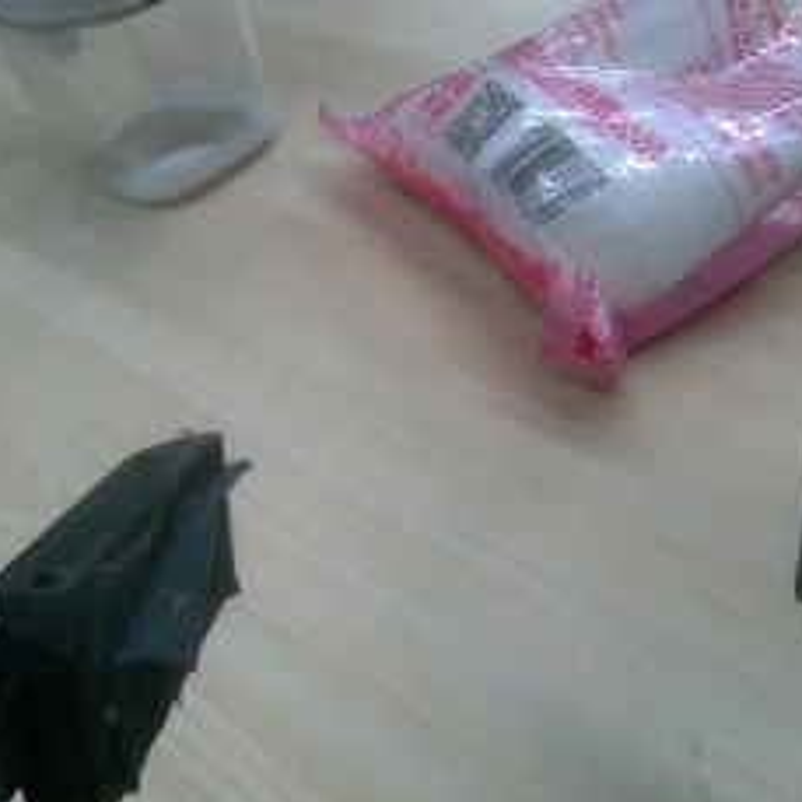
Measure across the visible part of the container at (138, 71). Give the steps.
Real size ≈ 8.7 cm
Edges: (29, 101), (271, 101)
Size in pixels = 271 − 29 = 242 px
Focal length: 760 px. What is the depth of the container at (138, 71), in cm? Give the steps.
Depth = focal length × real size / size in pixels = 760 × 8.7 / 242 = 27.3 cm
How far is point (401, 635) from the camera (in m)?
0.165
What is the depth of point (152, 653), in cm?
7.1
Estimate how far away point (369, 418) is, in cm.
20.6
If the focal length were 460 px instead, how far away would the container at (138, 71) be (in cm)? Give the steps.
Depth = focal length × real size / size in pixels = 460 × 8.7 / 242 = 16.5 cm
